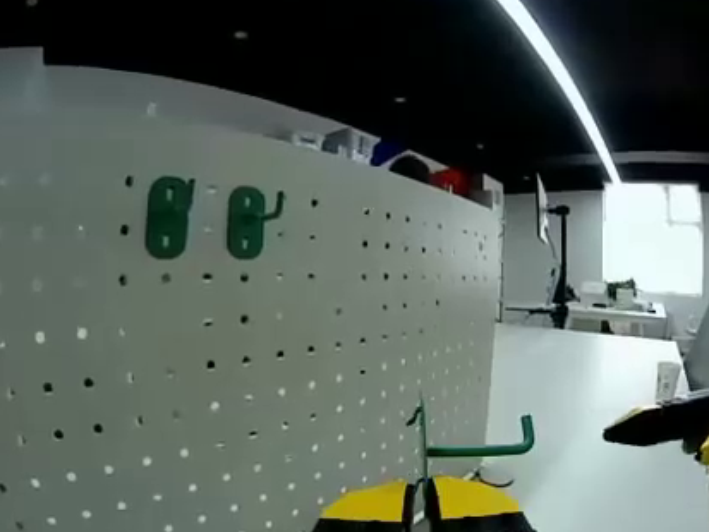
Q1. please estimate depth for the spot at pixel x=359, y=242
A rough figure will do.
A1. Estimated at 0.29 metres.

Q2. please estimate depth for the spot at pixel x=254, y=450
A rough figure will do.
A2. Estimated at 0.22 metres.

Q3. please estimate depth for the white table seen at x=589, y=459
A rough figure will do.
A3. Estimated at 0.42 metres.

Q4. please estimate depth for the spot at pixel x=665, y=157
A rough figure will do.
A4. Estimated at 3.39 metres.

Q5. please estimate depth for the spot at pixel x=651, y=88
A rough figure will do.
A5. Estimated at 2.36 metres.

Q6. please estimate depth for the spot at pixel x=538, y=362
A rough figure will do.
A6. Estimated at 1.06 metres.

